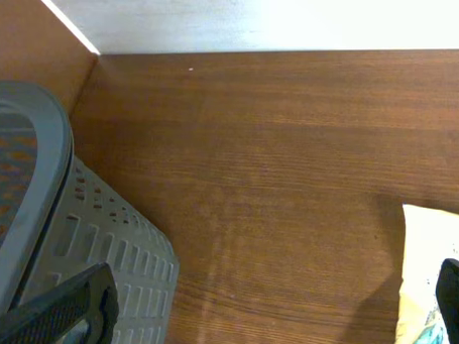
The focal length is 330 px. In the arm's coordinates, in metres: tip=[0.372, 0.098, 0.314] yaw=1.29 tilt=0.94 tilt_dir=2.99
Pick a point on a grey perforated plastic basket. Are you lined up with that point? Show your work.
Grey perforated plastic basket: pixel (77, 228)
Where the gripper would land, going straight down: (323, 318)
Offset right in the picture ≈ -0.155 m
Offset up in the picture ≈ 0.047 m
Picture right, in the arm's axes = (cos(yaw), sin(yaw)) = (cos(1.29), sin(1.29)) = (0.277, 0.961)
Picture up, in the arm's axes = (-sin(yaw), cos(yaw)) = (-0.961, 0.277)
Move = offset right · picture right + offset up · picture up = -0.155 · (0.277, 0.961) + 0.047 · (-0.961, 0.277) = (-0.088, -0.136) m
Target = tip + move = (0.372, 0.098) + (-0.088, -0.136) = (0.284, -0.038) m
Length of the move = √((-0.088)² + (-0.136)²) = 0.162 m
Lined up (within 0.02 m)? 0.162 ≥ 0.02, so no
